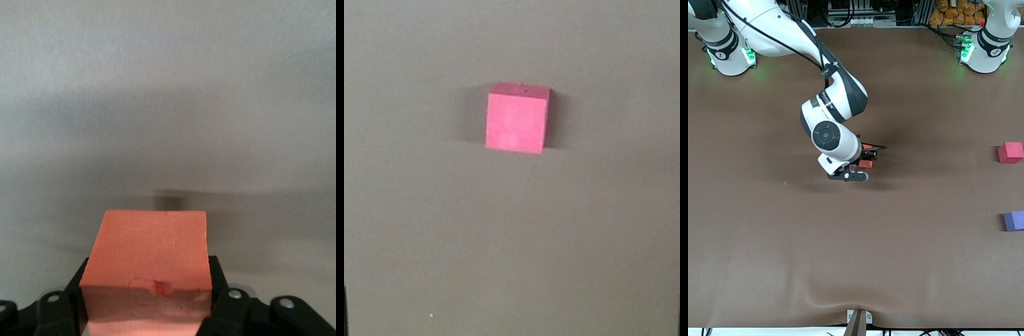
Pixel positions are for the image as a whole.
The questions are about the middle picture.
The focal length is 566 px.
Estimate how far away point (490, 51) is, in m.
0.622
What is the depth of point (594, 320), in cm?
69.1
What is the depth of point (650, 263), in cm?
67.1
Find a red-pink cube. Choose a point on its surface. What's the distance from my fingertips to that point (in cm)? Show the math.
Where the fingertips would meet: at (513, 321), depth ≈ 16.4 cm
Red-pink cube: at (517, 118), depth ≈ 58.0 cm
Forward = object depth − fingertip depth = 58.0 − 16.4 = 41.6 cm
Right of the fingertips ≈ -2.2 cm
Down from the fingertips ≈ -5.1 cm
Total distance = √(forward² + right² + down²) = √(41.6² + (-2.2)² + (-5.1)²) = 42.0 cm
